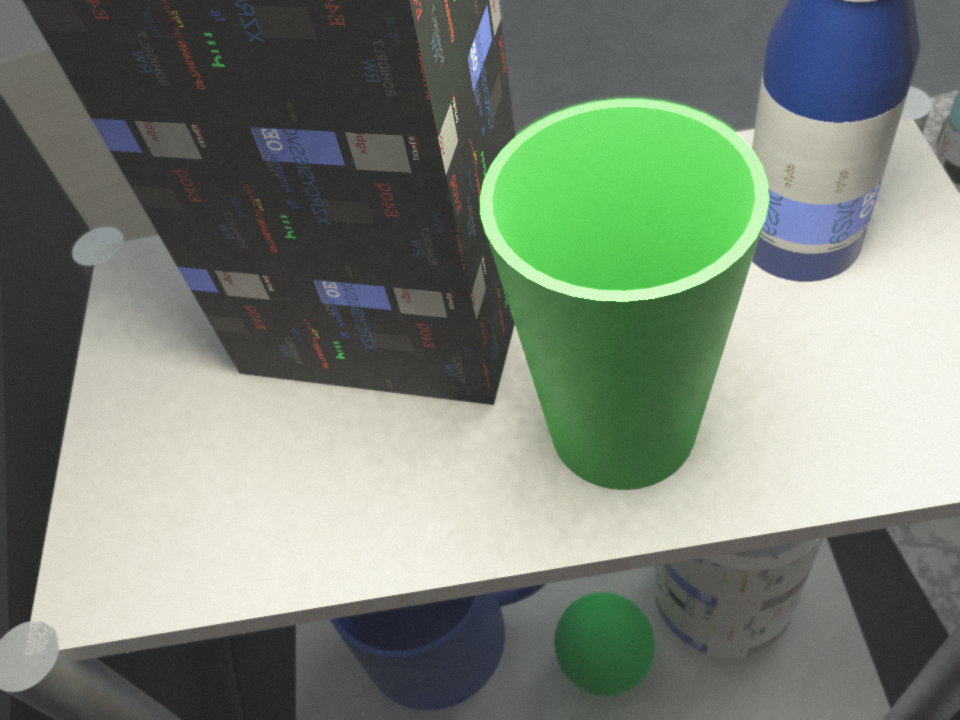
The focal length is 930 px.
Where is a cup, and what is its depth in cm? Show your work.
Position in the image: (624, 232)
Endpoints: (550, 435), (655, 101)
Apparent span = sqrt((655 - 550)^2 + (435 - 101)^2) = 350 px
True span ≈ 10.2 cm
Depth = focal length * true span / apparent span = 930 * 10.2 / 350 = 27.1 cm
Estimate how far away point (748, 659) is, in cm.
53.7
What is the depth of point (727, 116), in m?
2.15
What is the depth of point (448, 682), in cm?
51.1
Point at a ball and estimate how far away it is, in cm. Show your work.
Position in the image: (604, 644)
Endpoints: (567, 607), (641, 680)
Apparent span = sqrt((641 - 567)^2 + (680 - 607)^2) = 104 px
True span ≈ 5.5 cm
Depth = focal length * true span / apparent span = 930 * 5.5 / 104 = 49.2 cm
